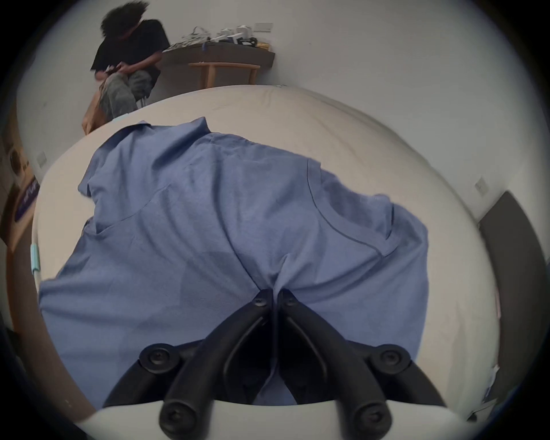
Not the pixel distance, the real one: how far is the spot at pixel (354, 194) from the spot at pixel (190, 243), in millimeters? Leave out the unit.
205
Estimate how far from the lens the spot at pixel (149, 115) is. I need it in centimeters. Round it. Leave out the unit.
26
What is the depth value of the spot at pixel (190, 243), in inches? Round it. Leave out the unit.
5
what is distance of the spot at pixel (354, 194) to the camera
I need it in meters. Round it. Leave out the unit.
0.21
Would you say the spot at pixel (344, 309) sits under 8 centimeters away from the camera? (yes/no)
no
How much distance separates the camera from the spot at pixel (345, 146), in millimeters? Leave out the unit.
340
